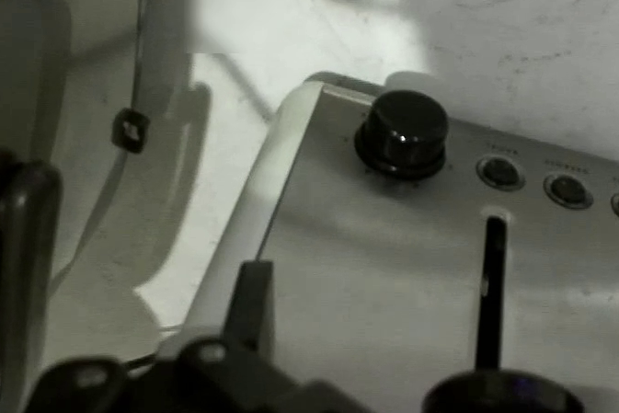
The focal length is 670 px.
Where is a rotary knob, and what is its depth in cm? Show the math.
Position in the image: (406, 134)
Edges: (394, 177), (409, 90)
Size in pixels = √((409 − 394)² + (177 − 90)²) = 88 px
Physical size ≈ 2.8 cm
Depth = focal length × physical size ÷ size in pixels = 670 × 2.8 ÷ 88 = 21.3 cm
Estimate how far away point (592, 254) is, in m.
0.202
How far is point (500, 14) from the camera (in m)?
0.234
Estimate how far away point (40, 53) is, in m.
0.159
